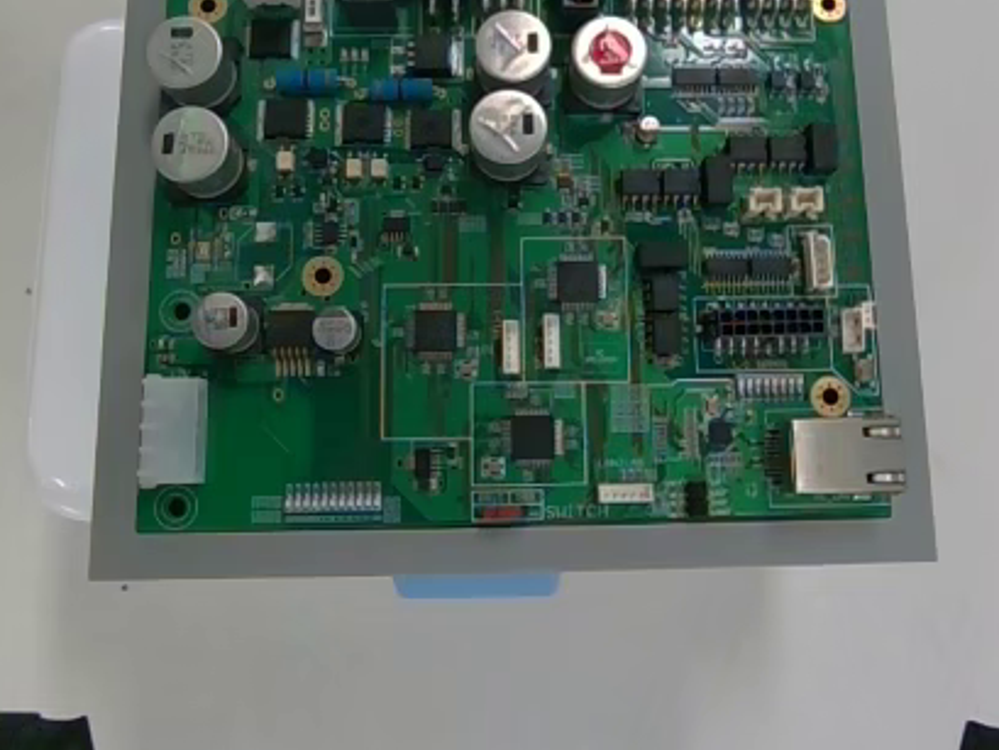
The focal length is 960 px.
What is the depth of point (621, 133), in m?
0.231
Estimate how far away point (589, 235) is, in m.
0.225
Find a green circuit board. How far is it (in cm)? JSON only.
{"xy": [580, 338], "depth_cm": 22.0}
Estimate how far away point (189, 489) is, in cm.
21.1
